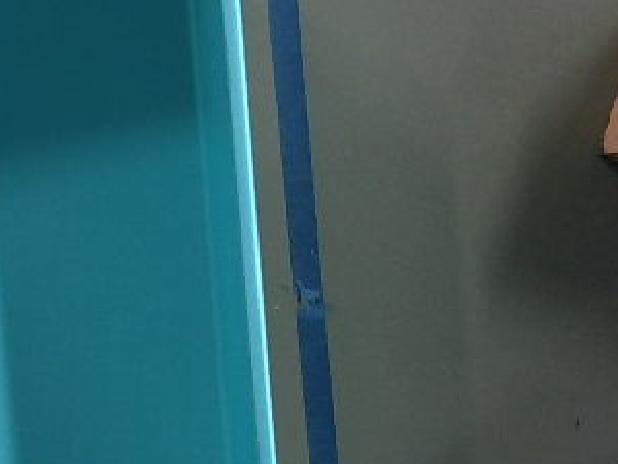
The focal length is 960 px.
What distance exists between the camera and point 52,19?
1.030 feet

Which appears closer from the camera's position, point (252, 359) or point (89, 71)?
point (252, 359)

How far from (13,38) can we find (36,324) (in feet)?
0.316

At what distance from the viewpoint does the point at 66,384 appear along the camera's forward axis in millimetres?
321

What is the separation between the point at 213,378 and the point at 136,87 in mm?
102

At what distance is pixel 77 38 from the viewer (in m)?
0.315

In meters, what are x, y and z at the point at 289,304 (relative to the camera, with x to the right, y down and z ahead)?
(-0.007, 0.025, 0.329)

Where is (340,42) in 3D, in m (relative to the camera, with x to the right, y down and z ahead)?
(0.010, -0.063, 0.326)

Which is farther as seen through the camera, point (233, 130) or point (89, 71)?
point (89, 71)

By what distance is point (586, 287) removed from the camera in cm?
33.9

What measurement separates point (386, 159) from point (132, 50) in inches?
3.65

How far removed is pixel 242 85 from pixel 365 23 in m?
0.115

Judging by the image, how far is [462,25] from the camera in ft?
1.082

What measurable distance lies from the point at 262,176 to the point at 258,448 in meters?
0.120

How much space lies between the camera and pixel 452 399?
13.26 inches

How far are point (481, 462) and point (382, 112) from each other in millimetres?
126

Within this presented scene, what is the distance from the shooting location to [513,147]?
13.15 inches

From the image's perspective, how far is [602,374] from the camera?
0.342m

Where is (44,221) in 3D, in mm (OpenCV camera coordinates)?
(-89, -4, 317)

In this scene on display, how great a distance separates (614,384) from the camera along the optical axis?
0.343 m
